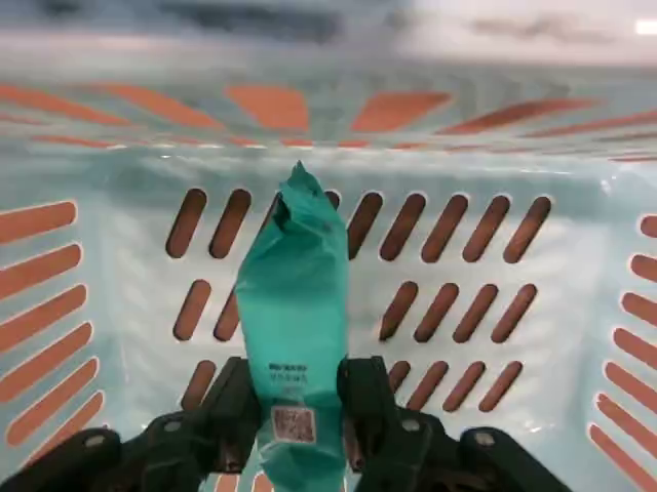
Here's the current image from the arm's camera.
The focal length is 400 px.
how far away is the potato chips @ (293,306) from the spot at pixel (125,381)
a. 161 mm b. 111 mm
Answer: a. 161 mm
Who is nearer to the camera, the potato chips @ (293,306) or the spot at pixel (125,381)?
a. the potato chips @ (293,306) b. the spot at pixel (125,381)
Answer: a. the potato chips @ (293,306)
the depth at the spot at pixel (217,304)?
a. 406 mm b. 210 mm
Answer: b. 210 mm
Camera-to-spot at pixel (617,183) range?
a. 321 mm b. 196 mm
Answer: b. 196 mm
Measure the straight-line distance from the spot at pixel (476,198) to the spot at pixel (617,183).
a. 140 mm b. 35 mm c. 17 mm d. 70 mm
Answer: d. 70 mm
